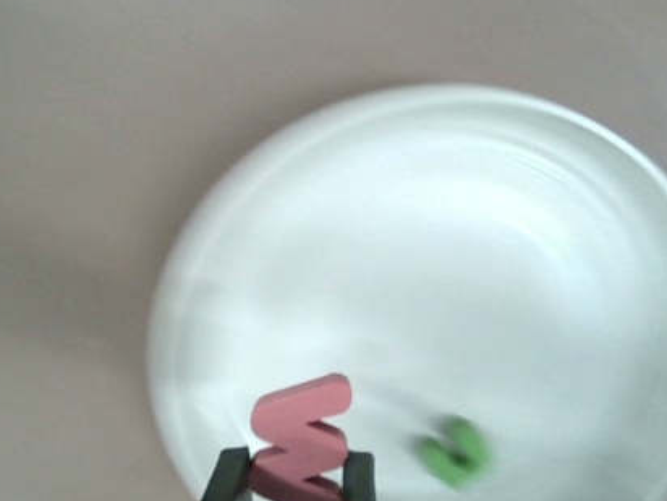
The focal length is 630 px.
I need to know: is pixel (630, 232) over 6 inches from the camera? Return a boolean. true
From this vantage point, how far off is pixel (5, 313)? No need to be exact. About 9 inches from the camera.
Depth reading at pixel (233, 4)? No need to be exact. Roughly 8 inches from the viewpoint.
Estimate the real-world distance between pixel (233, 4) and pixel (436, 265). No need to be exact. Straight line: 4 inches.
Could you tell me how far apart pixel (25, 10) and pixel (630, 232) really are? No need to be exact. roughly 9 inches
